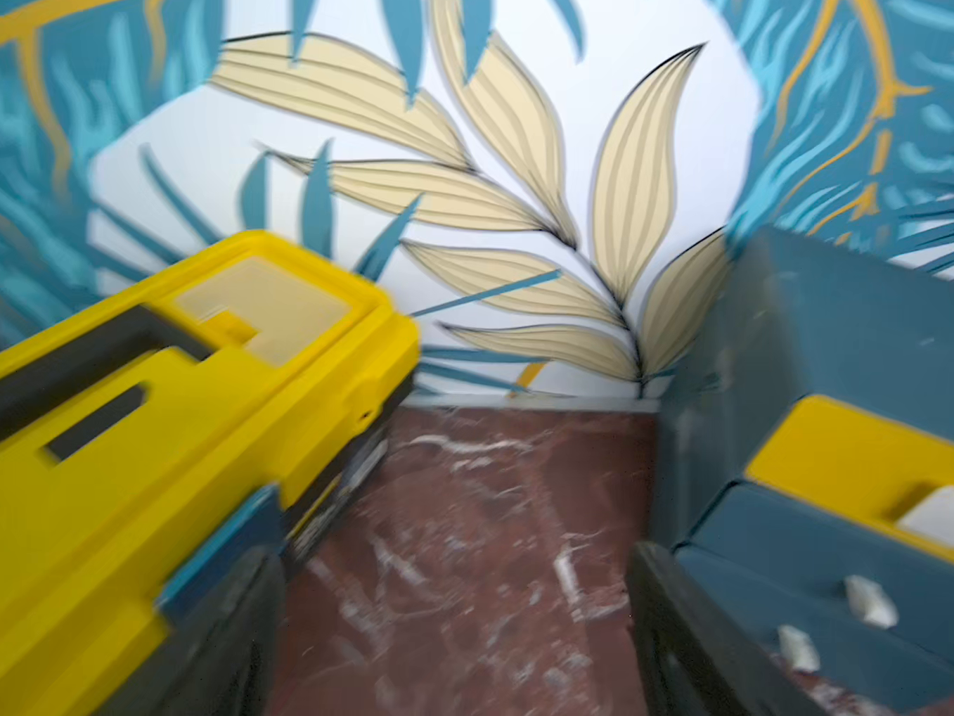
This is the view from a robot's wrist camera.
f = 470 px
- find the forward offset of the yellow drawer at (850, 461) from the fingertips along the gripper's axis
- 128 mm.
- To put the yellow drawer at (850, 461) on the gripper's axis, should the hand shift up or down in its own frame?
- Down.
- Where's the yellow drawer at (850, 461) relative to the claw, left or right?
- Right.
